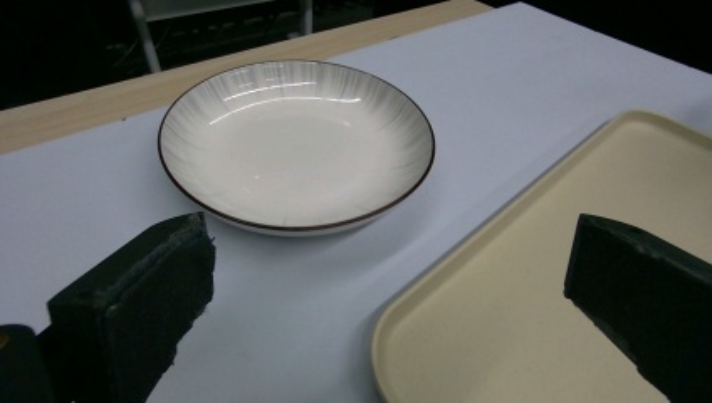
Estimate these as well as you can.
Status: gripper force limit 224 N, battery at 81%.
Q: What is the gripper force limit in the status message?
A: 224 N
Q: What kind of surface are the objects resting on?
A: They are resting on a table with a smooth white covering.
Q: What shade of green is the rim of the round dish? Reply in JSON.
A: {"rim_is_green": false, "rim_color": "dark brown"}
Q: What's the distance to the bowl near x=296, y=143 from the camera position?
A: 11.2 inches.
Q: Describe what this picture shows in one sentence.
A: A shallow white dish with a dark rim and a beige tray sit on a white-covered table, with two dark gripper fingers in the foreground.
